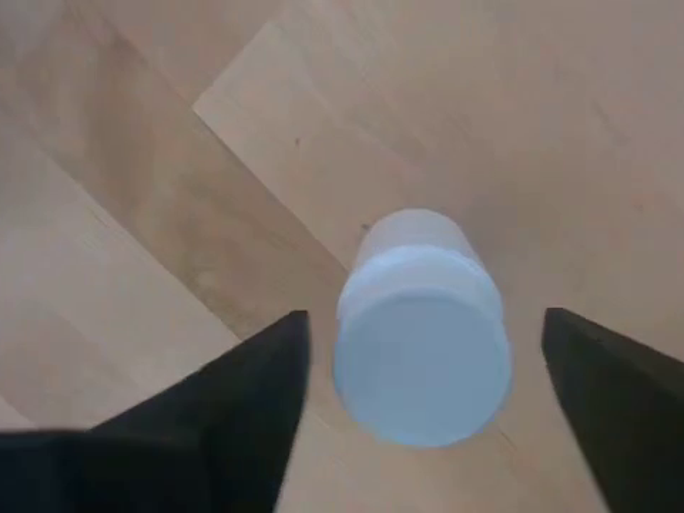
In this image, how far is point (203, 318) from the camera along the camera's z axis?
0.18 m

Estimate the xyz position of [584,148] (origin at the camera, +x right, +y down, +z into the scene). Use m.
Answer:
(0.077, -0.034, 0.141)

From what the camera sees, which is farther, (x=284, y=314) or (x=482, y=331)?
(x=284, y=314)

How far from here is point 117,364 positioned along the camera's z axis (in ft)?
0.62

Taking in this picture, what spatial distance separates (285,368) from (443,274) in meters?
0.04

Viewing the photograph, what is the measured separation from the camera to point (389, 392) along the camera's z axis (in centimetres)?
10.2

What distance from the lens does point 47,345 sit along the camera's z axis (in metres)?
0.19

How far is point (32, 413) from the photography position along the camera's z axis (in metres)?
0.20

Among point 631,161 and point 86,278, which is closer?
point 631,161

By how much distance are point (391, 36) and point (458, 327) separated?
0.309ft

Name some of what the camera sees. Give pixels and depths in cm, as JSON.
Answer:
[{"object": "pill bottle", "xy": [421, 342], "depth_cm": 9.8}]

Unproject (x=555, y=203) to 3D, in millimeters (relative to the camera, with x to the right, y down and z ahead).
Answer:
(70, -18, 147)

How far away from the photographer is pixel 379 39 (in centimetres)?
14.2

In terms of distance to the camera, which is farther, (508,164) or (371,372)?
(508,164)

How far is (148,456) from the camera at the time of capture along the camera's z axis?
46mm

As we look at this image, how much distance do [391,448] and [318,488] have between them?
37 millimetres

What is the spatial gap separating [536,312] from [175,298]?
0.13 meters

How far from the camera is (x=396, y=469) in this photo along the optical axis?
0.19m
